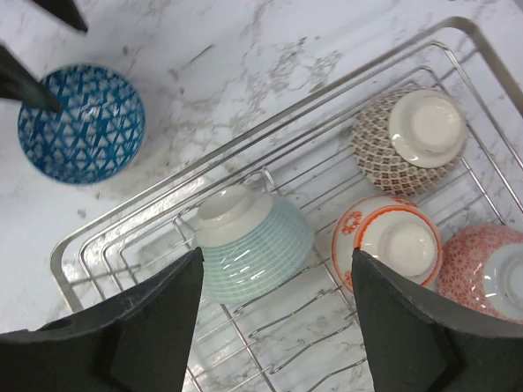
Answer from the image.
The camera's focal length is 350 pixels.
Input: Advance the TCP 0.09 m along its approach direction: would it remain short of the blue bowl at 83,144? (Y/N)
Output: Y.
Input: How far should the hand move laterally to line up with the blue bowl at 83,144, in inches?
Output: Left 8.2 in.
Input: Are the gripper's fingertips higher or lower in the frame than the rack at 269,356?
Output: Higher.
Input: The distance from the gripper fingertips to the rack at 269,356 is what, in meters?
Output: 0.257 m.
